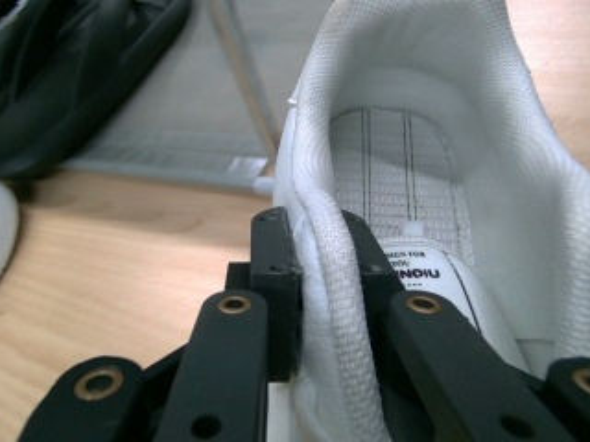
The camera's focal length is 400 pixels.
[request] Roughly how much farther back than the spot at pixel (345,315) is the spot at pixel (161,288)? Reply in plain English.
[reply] By about 16.5 centimetres.
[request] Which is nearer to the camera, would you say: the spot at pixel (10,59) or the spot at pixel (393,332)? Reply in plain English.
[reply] Closer: the spot at pixel (393,332)
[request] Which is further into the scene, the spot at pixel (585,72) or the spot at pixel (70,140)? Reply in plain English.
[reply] That would be the spot at pixel (70,140).
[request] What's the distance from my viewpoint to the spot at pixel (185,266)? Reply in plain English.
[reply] That's 24.6 centimetres.
